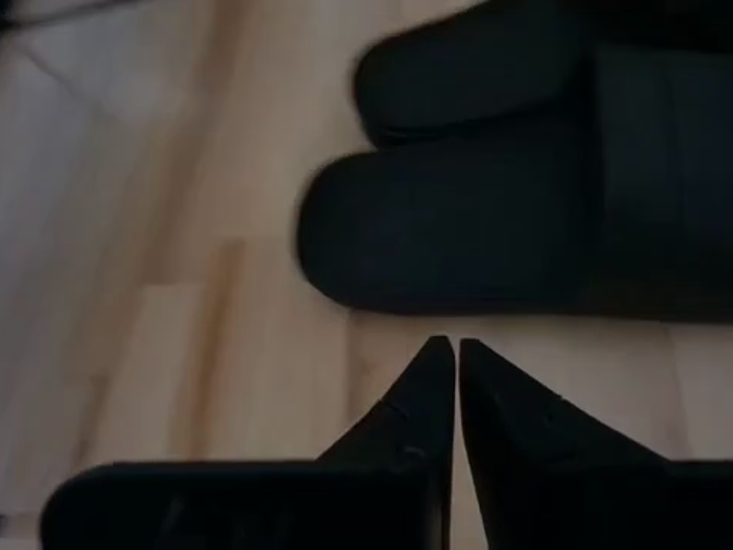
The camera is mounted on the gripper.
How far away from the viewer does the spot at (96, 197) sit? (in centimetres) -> Maybe 35.4 cm.
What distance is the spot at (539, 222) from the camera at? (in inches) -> Roughly 8.0 in from the viewpoint.
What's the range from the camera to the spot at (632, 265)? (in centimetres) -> The spot at (632, 265) sits about 16.8 cm away.
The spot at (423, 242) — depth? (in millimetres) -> 220 mm from the camera.
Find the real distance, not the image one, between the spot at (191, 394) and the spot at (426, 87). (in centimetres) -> Straight line: 20.0 cm.
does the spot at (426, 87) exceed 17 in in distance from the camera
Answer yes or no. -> no
